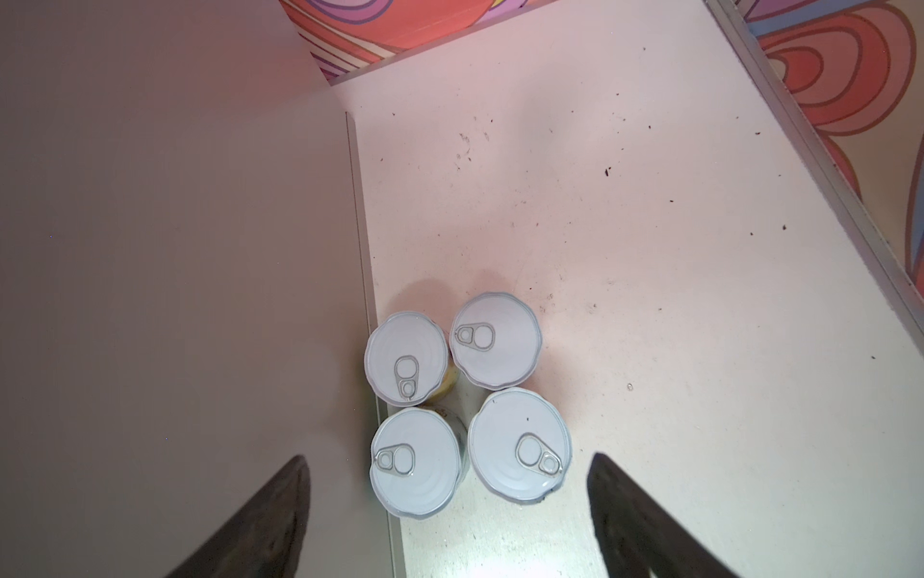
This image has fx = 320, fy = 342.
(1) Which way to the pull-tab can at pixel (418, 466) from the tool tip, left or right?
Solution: Left for the pull-tab can at pixel (418, 466).
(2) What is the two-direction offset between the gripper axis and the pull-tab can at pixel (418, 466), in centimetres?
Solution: You'd move 1.6 centimetres to the left and 14.2 centimetres down.
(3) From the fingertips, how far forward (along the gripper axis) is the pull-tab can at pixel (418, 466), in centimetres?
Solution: About 10.5 centimetres, forward only.
